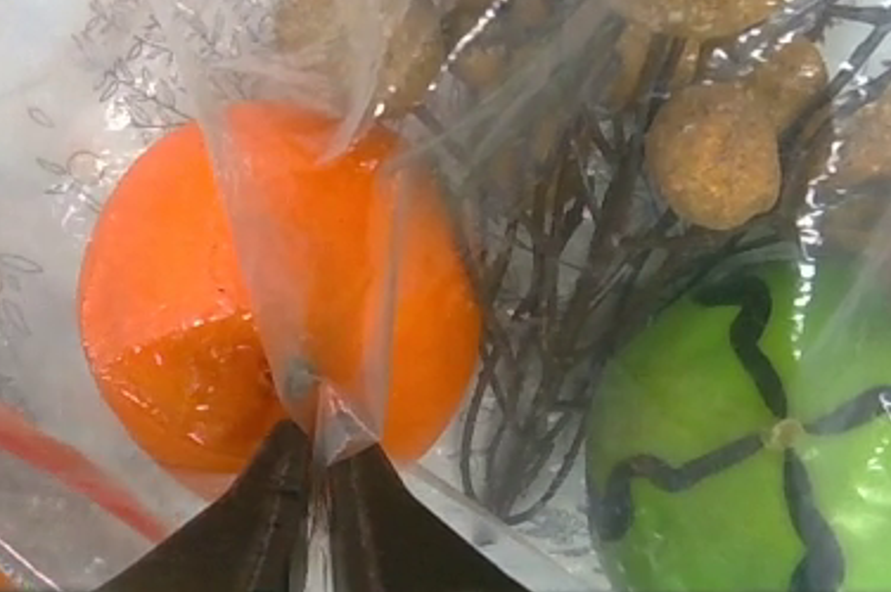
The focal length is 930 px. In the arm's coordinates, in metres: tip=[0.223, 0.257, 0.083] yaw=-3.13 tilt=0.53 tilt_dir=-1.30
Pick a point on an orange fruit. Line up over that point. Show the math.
Orange fruit: pixel (283, 320)
Where the gripper would land: (319, 437)
Error right in the picture ~ -0.006 m
Error up in the picture ~ 0.019 m
Picture right, in the arm's axes = (cos(yaw), sin(yaw)) = (cos(-3.13), sin(-3.13)) = (-1.000, -0.012)
Picture up, in the arm's axes = (-sin(yaw), cos(yaw)) = (0.012, -1.000)
Move = error right * picture right + error up * picture up = -0.006 * (-1.000, -0.012) + 0.019 * (0.012, -1.000) = (0.006, -0.019) m
New position = tip + move = (0.223, 0.257) + (0.006, -0.019) = (0.229, 0.238) m
Distance to move = sqrt(0.006**2 + (-0.019)**2) = 0.01992 m
Lined up already (within 0.02 m)? 0.01992 < 0.02, so yes
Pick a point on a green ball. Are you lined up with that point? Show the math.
Green ball: pixel (837, 477)
Where the gripper would land: (319, 437)
Error right in the picture ~ 0.077 m
Error up in the picture ~ 0.001 m
Picture right, in the arm's axes = (cos(yaw), sin(yaw)) = (cos(-3.13), sin(-3.13)) = (-1.000, -0.012)
Picture up, in the arm's axes = (-sin(yaw), cos(yaw)) = (0.012, -1.000)
Move = error right * picture right + error up * picture up = 0.077 * (-1.000, -0.012) + 0.001 * (0.012, -1.000) = (-0.077, -0.002) m
New position = tip + move = (0.223, 0.257) + (-0.077, -0.002) = (0.146, 0.255) m
Distance to move = sqrt((-0.077)**2 + (-0.002)**2) = 0.077 m
Lined up (within 0.02 m)? 0.077 >= 0.02, so no
